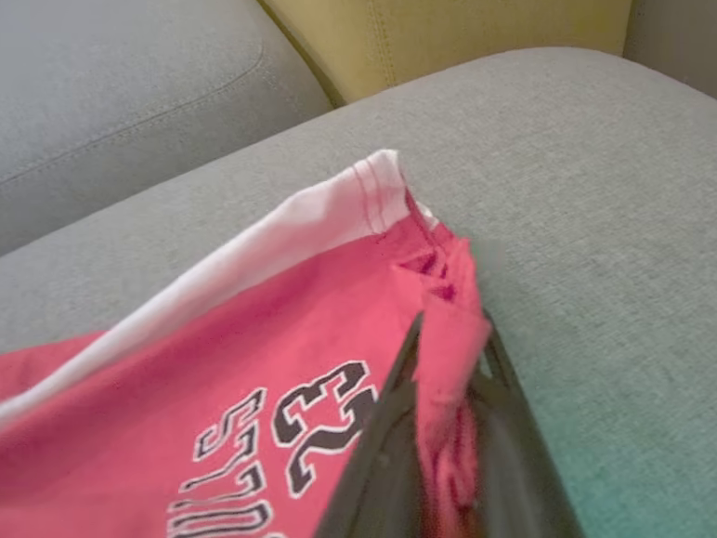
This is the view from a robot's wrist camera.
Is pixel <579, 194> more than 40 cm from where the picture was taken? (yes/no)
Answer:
No.
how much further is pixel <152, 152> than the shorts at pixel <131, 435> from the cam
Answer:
26.7 cm.
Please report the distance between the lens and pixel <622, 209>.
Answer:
17.1 cm.
